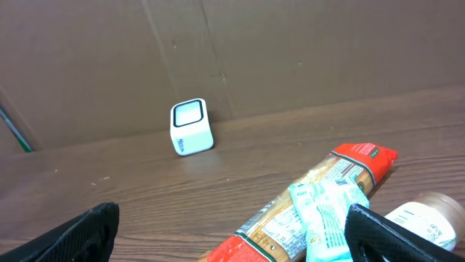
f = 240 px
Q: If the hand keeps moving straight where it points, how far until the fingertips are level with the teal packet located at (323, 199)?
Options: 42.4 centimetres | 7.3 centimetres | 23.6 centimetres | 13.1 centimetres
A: 13.1 centimetres
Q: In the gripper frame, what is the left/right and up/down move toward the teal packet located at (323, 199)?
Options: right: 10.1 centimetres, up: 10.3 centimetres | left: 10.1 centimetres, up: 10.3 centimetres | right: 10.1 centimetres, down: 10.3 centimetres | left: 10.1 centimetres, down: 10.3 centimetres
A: right: 10.1 centimetres, down: 10.3 centimetres
